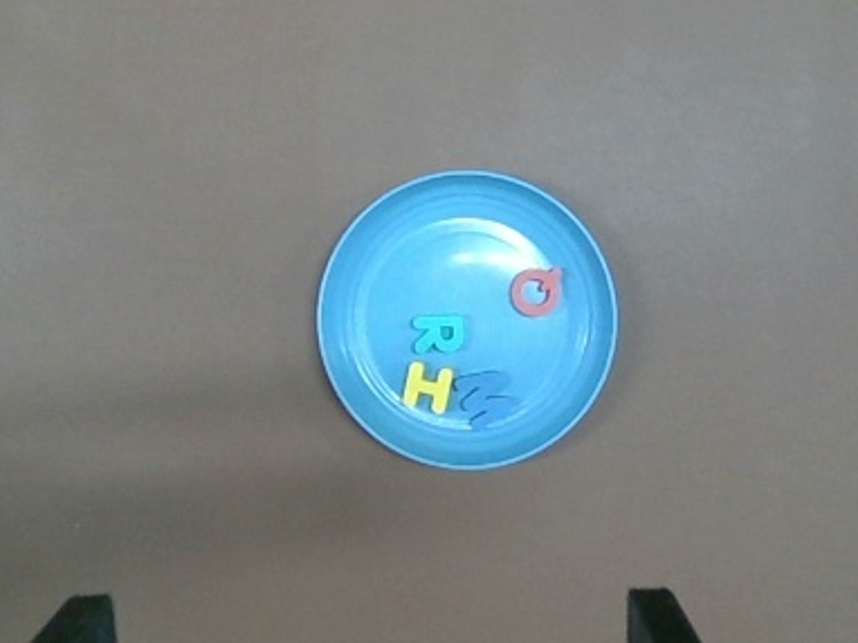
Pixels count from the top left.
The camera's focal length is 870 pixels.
Would the tool's pointing direction hit within 5cm of the blue plate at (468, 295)?
A) No B) Yes
-> B
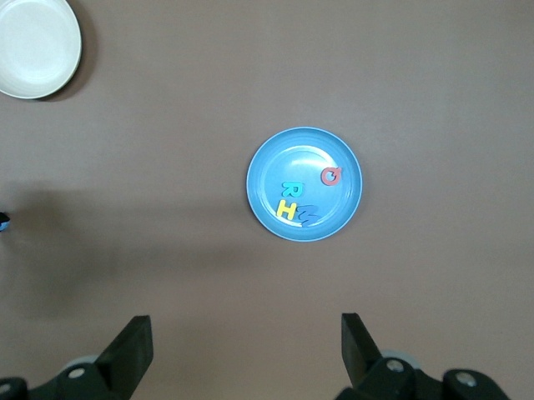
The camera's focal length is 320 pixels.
Would the tool's pointing direction hit within 4cm of the blue plate at (304, 172)?
A) No B) Yes
-> A
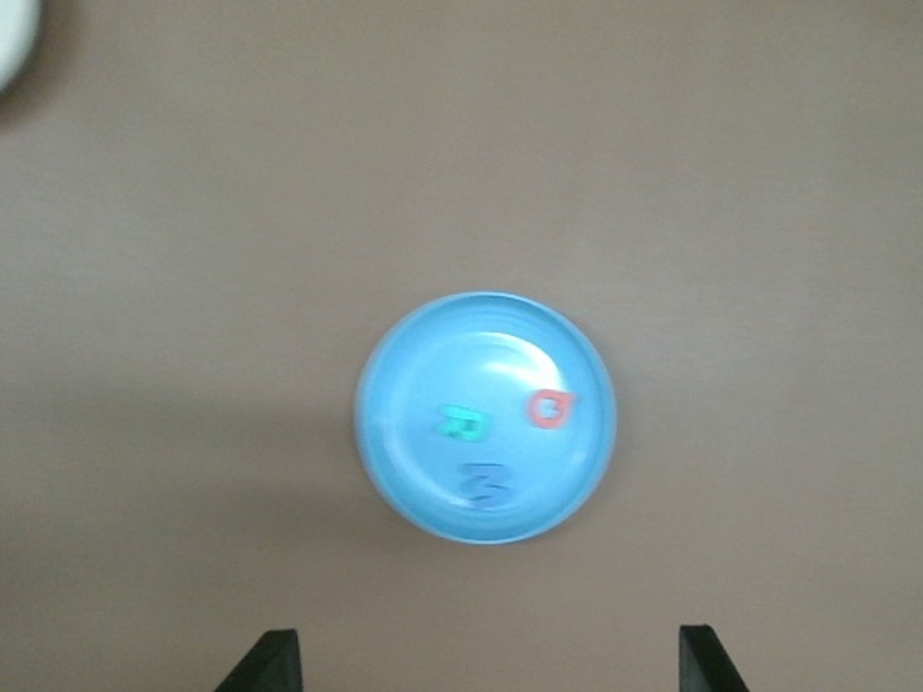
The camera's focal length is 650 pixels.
Would the tool's pointing direction hit within 1cm of the blue plate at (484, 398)?
A) Yes B) No
-> B
